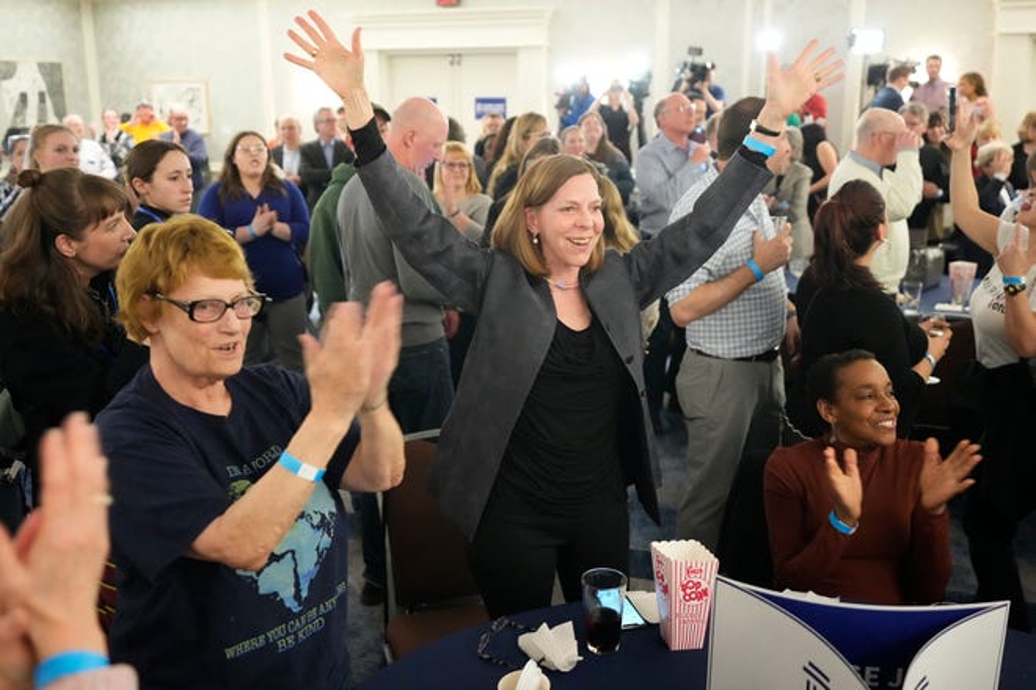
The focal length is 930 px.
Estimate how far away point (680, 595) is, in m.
1.669
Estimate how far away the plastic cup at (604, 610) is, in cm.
166.5
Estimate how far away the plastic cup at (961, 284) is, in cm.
417.6
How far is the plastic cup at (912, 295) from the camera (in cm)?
421.1
